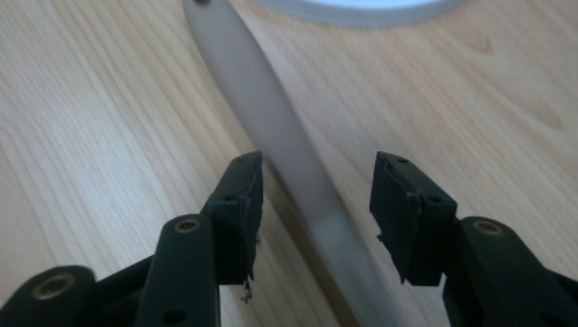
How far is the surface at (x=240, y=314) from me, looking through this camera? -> 4.4 inches
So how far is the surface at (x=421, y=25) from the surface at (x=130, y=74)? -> 5.6 inches
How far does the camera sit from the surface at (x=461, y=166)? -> 5.2 inches
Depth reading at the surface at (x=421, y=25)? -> 5.9 inches
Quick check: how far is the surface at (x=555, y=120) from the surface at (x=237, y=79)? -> 6.1 inches
